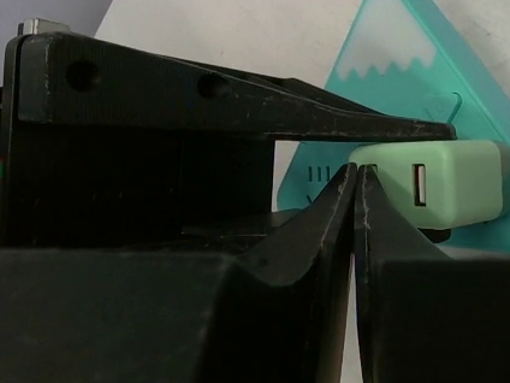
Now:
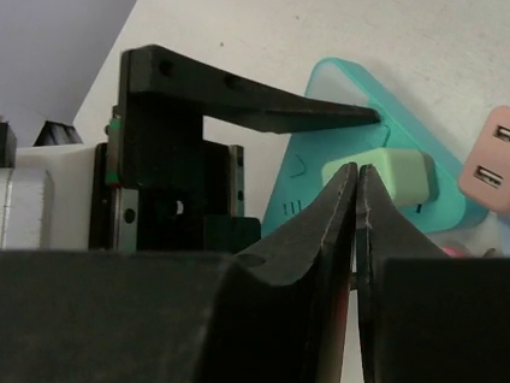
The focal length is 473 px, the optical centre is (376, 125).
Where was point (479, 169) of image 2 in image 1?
out of view
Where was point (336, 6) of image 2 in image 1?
out of view
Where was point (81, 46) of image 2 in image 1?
out of view
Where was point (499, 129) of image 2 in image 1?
out of view
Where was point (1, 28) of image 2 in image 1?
out of view
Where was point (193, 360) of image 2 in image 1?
on the gripper
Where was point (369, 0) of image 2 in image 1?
out of view
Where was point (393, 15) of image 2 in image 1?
out of view
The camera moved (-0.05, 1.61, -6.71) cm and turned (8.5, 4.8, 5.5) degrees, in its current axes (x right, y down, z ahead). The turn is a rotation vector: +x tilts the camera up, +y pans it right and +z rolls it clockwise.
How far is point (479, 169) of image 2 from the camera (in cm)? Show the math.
Match in image 1: out of view, so can't triangulate
Depth ≈ 19.0 cm
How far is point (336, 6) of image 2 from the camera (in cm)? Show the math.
Match in image 1: out of view, so can't triangulate
Depth ≈ 38.5 cm
